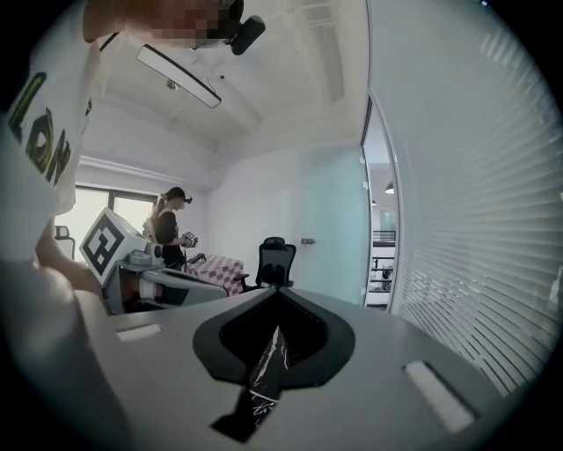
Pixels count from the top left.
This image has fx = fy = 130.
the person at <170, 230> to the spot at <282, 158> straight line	1.88 m
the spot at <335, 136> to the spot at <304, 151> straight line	0.55 m
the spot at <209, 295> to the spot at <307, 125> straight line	2.58 m
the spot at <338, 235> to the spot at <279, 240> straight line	0.79 m
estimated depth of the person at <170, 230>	1.08 m
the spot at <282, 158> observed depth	2.07 m
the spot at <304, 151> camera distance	1.93 m
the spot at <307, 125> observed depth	1.96 m
